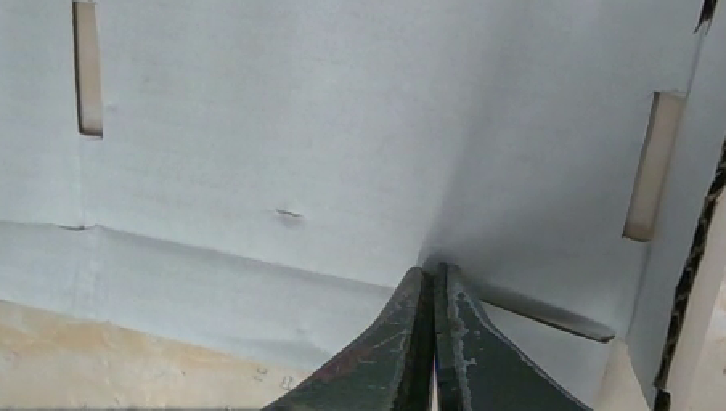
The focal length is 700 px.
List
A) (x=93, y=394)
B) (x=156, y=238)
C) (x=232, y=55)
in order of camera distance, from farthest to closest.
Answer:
(x=93, y=394), (x=156, y=238), (x=232, y=55)

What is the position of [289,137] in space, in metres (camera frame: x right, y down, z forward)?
(-0.015, -0.014, 0.147)

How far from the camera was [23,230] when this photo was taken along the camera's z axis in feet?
0.577

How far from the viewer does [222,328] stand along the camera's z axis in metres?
0.168

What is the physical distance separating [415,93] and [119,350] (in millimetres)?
103

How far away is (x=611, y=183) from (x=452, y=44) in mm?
40

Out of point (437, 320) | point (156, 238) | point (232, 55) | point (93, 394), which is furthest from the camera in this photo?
point (93, 394)

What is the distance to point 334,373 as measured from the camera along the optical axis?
3.56 inches

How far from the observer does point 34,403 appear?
0.199 meters

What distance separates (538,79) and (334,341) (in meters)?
0.075

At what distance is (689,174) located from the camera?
4.66 inches

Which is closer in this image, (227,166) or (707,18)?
(707,18)

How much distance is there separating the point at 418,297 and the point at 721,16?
0.236ft

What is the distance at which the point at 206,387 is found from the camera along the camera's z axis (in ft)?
0.589

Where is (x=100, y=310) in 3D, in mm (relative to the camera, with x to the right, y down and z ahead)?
(-62, 25, 178)

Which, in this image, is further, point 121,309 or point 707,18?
point 121,309

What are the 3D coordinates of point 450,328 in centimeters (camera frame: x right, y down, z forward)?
(1.3, 1.8, 10.4)

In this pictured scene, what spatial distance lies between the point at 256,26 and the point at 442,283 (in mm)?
63

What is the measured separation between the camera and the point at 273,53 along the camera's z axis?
0.464 feet

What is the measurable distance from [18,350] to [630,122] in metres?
0.164

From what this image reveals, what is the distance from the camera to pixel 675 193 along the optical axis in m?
0.122

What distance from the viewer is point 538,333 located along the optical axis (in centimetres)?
14.4

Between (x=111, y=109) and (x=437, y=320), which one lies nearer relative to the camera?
(x=437, y=320)
